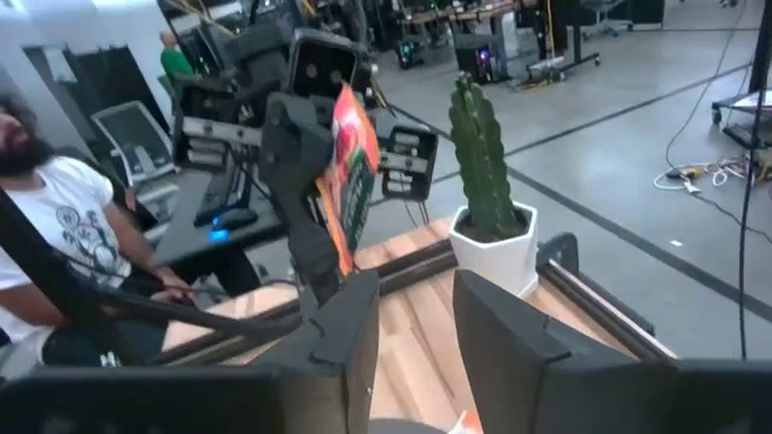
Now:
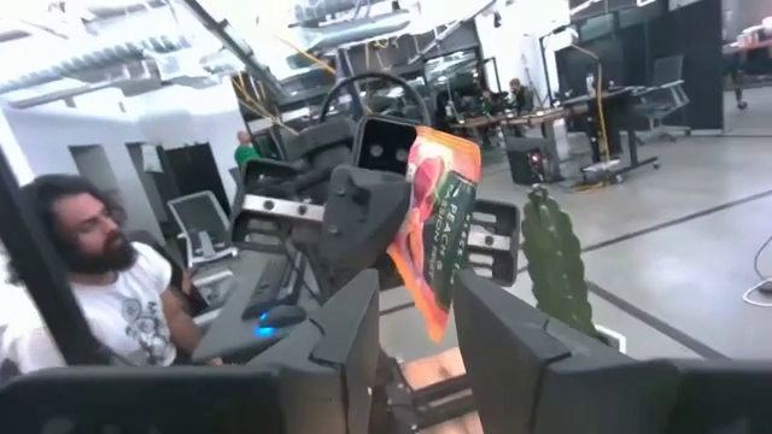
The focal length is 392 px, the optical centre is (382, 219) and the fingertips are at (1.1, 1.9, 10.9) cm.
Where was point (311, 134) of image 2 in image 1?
[244, 39]
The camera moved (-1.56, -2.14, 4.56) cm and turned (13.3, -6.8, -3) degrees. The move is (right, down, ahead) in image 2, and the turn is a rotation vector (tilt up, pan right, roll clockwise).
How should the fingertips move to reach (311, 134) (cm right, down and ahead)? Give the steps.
Match in image 1: (244, 39)
Lens distortion: too large to triangulate
Depth ≈ 32.7 cm
Right of the camera = (x − centre x) × depth / focal length = (311 − 382) × 32.7 / 392 = -5.9 cm
Down from the camera = (y − centre y) × depth / focal length = (134 − 219) × 32.7 / 392 = -7.1 cm
Offset = (right, down, depth) − fingertips = (-5.9, -7.1, 32.7) − (1.1, 1.9, 10.9) = (-7.0, -9.0, 21.8) cm
Is that point where the fingertips would close? no
